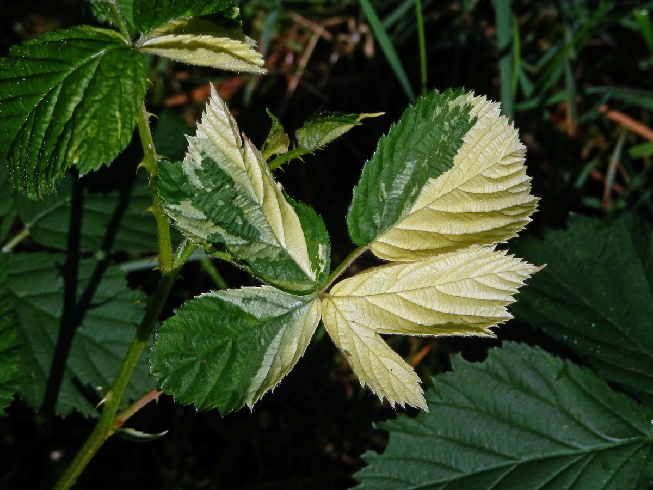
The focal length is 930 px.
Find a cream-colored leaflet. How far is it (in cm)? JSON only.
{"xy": [435, 293], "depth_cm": 26.9}
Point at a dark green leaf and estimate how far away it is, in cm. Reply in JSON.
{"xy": [232, 346], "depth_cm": 26.5}
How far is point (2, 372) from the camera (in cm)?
30.2
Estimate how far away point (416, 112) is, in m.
0.28
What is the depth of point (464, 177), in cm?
27.6
